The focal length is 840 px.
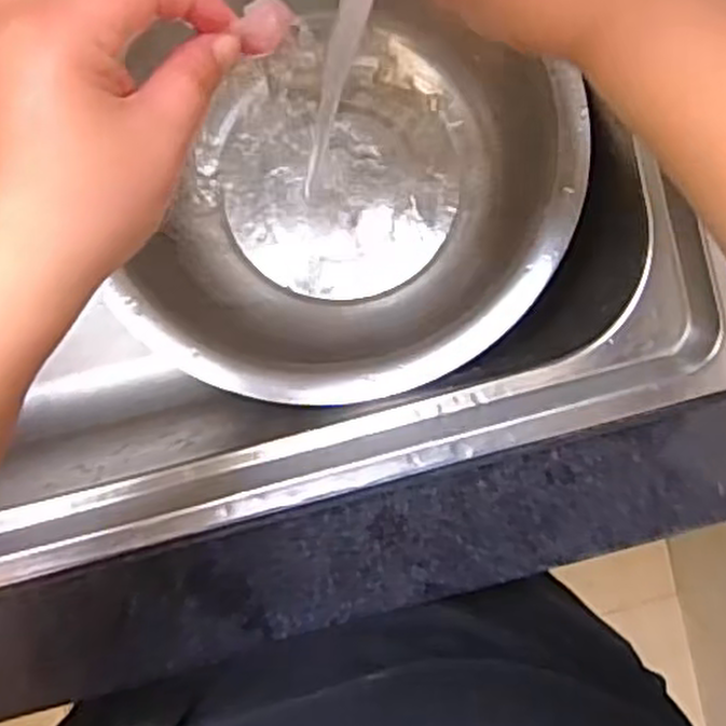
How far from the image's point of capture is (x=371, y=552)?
0.444 meters

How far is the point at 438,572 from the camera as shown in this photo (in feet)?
1.458

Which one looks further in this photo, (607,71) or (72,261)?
(607,71)

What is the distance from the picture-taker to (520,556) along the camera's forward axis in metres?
0.446

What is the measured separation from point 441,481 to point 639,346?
0.425 ft

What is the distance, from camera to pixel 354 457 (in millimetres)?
442

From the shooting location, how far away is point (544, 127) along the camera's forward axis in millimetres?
489

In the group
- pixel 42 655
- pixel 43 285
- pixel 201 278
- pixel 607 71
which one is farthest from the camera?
pixel 201 278

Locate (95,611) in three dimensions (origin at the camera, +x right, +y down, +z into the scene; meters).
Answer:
(-0.130, 0.117, 0.437)

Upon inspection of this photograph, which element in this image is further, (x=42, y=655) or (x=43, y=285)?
(x=42, y=655)

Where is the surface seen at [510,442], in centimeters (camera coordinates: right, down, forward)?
(7.6, 3.9, 43.7)

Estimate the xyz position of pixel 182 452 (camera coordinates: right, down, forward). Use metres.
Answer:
(-0.095, 0.044, 0.461)

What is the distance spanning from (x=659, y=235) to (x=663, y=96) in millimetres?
167

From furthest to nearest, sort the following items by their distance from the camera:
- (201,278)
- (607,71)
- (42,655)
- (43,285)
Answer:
1. (201,278)
2. (42,655)
3. (607,71)
4. (43,285)

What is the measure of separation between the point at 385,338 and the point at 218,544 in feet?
0.570

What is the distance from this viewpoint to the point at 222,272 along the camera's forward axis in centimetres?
56.0

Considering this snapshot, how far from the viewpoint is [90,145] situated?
23.9 centimetres

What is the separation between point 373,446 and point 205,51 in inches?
9.15

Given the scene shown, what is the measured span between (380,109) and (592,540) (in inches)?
12.73

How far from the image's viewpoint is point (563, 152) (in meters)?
0.471

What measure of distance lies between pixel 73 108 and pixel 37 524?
254 mm

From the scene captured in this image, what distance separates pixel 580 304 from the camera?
1.590ft

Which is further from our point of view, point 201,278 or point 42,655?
point 201,278
